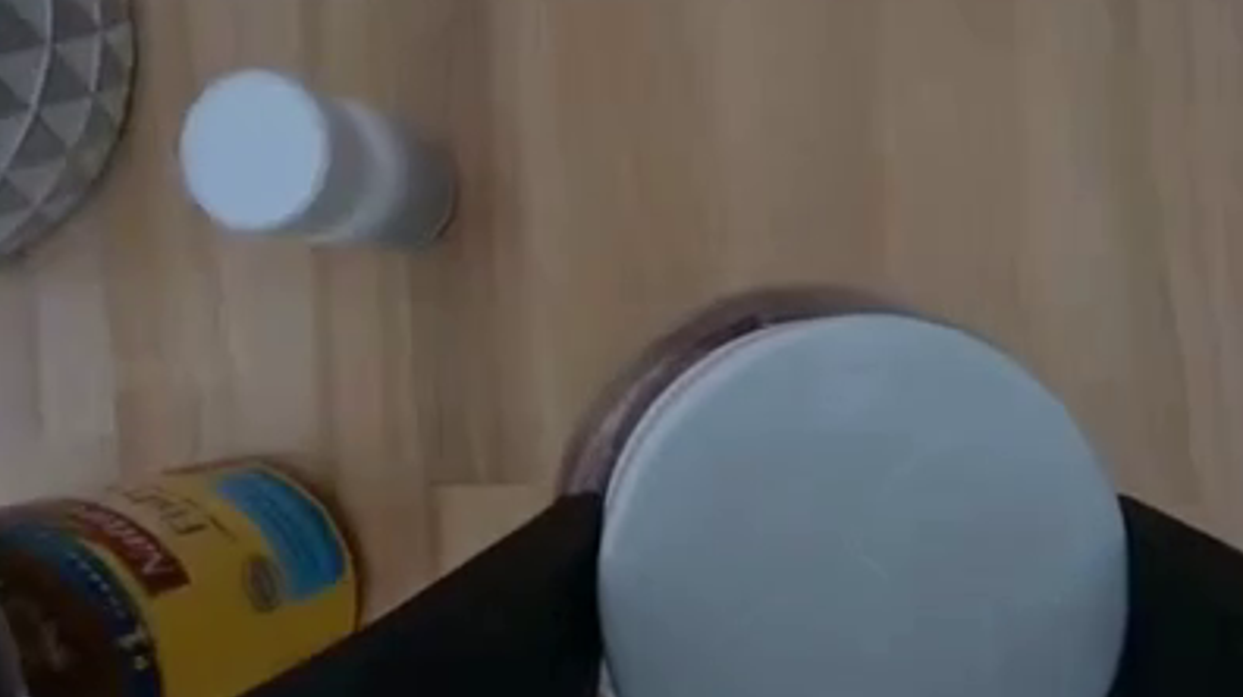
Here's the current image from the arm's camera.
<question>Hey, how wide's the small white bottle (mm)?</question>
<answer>31 millimeters</answer>
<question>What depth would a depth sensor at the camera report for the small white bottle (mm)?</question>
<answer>211 millimeters</answer>
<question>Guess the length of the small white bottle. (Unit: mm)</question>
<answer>68 millimeters</answer>
